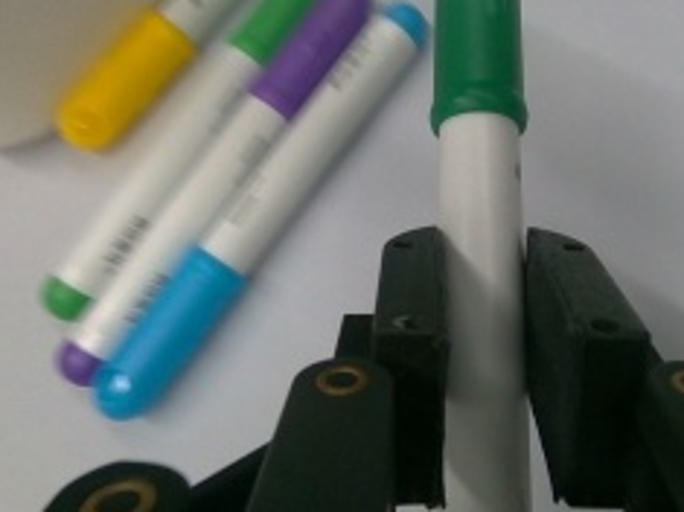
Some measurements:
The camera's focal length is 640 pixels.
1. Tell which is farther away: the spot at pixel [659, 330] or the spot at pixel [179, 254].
The spot at pixel [179, 254].
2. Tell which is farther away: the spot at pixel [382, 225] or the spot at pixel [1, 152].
The spot at pixel [1, 152].
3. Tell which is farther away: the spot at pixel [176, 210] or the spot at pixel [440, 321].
The spot at pixel [176, 210].
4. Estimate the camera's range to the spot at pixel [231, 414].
17.1 cm.
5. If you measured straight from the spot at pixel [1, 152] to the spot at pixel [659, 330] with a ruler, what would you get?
21.0 cm.
